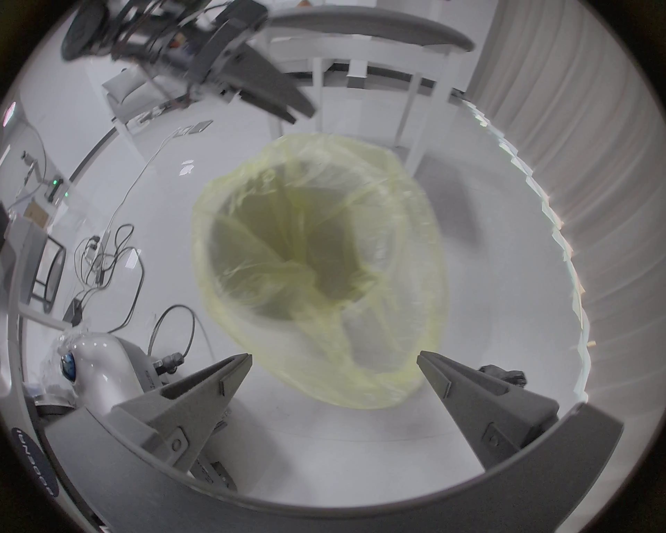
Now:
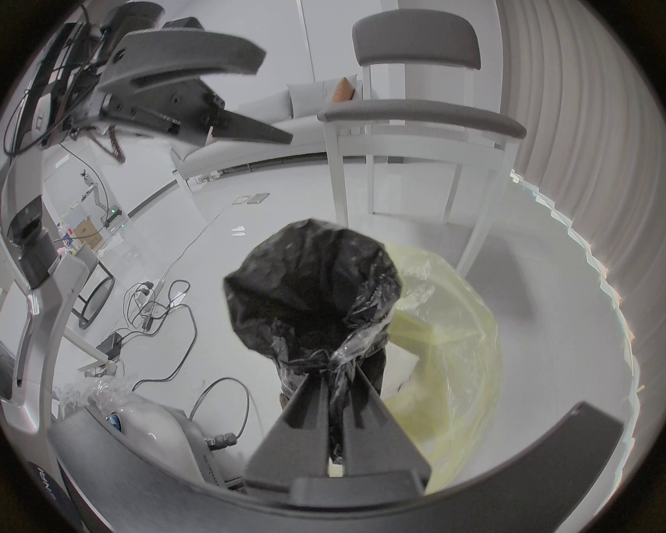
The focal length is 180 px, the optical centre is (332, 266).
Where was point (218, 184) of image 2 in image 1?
[159, 121]
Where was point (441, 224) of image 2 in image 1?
[392, 147]
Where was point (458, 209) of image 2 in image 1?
[412, 136]
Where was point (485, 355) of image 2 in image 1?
[398, 236]
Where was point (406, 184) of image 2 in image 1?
[362, 108]
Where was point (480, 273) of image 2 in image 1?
[426, 195]
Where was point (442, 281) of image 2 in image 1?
[356, 167]
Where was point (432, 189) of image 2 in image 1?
[389, 115]
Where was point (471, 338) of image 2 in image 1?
[385, 220]
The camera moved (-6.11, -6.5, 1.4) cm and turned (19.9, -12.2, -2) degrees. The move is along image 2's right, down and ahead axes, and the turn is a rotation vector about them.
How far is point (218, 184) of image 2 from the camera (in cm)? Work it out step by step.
In image 1: (159, 121)
Lens distortion: too large to triangulate
Depth: about 166.7 cm
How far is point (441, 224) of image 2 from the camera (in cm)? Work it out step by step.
In image 1: (392, 147)
Lens distortion: too large to triangulate
Depth: about 69.4 cm
